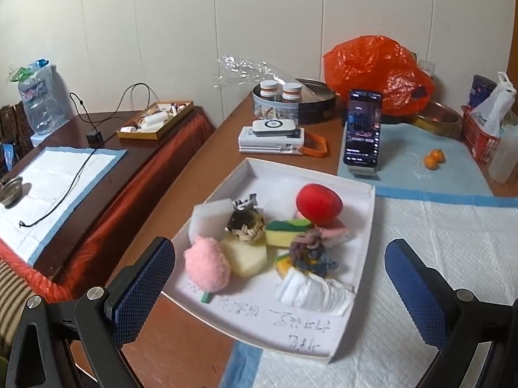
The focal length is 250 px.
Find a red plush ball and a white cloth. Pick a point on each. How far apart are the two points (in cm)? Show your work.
Red plush ball: at (318, 202), depth ≈ 33.6 cm
White cloth: at (483, 249), depth ≈ 33.2 cm
Gap in the image plane ≈ 33.0 cm
Depth gap = 33.6 - 33.2 = 0.4 cm
Distance = √(gap in the image plane² + depth gap²) = √(33.0² + 0.4²) = 33.0 cm
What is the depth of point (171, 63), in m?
0.929
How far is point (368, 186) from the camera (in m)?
0.424
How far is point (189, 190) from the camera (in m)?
0.474
